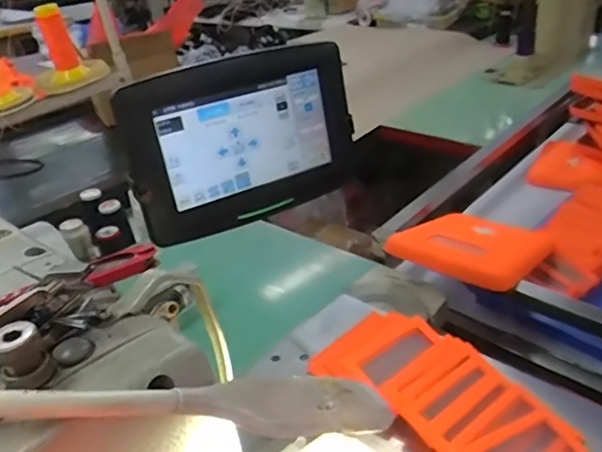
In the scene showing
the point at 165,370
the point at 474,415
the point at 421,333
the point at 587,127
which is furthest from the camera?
the point at 587,127

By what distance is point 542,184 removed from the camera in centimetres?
110.2

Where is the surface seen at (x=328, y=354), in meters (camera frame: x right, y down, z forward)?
(0.027, 0.125, 0.555)

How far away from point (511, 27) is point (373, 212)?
70.6 centimetres

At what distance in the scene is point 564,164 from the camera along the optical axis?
3.654 feet

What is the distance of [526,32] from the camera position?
162.2 cm

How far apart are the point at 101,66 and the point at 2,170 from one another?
48.3 cm

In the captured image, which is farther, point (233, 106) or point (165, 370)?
point (233, 106)

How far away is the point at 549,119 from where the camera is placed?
3.812 ft

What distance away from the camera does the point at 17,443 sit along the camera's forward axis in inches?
7.24

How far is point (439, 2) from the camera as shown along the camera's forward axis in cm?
213.0

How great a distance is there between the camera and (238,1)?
2.67 metres

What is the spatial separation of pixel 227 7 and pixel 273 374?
2437mm

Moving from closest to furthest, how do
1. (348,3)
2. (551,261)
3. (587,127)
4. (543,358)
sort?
(543,358) < (551,261) < (587,127) < (348,3)

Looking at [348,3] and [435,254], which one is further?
[348,3]

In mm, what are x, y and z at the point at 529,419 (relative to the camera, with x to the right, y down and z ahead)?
(186, 157, 462)

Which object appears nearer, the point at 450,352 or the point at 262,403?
the point at 262,403

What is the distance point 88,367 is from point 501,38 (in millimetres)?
1832

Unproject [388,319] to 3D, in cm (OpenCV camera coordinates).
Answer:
(8.9, 9.5, 57.7)

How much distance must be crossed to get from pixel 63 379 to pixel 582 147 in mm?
1110

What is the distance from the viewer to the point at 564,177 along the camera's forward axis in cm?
107.9

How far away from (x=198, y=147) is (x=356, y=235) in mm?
899

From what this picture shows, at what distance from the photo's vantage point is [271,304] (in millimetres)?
792
